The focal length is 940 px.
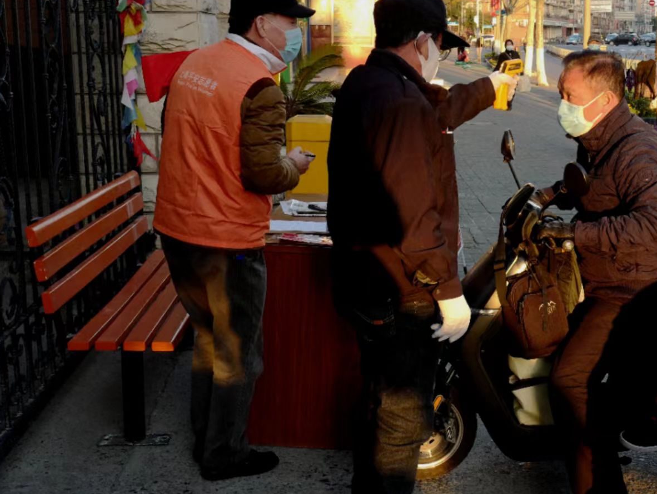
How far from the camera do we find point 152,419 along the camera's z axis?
4.72 m

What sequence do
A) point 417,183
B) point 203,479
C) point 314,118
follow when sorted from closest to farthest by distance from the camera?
point 417,183
point 203,479
point 314,118

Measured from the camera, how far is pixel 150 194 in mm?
6498

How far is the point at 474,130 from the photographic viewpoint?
1894 centimetres

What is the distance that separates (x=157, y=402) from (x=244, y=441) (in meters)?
0.97

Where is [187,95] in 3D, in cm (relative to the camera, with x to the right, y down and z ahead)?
(-56, -60, 373)

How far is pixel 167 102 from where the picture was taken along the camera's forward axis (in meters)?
3.87

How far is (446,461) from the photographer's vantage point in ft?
13.1

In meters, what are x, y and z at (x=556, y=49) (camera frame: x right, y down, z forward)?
(18.04, -15.65, 75.18)

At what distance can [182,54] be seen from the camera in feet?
18.1

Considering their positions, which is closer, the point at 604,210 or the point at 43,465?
the point at 604,210

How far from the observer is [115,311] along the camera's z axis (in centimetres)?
454

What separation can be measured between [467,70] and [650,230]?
1749 inches

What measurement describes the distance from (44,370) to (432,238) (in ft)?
8.49

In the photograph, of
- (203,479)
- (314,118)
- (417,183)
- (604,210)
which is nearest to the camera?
(417,183)

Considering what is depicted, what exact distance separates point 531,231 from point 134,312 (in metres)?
2.06

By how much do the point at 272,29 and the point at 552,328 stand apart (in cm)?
158

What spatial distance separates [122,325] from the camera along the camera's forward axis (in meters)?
4.30

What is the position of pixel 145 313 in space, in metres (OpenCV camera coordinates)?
(-0.88, 0.32, 4.52)

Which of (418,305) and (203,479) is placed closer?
(418,305)

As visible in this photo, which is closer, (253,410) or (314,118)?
(253,410)

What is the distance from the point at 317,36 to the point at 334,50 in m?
13.8

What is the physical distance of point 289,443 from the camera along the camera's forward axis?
4.33m
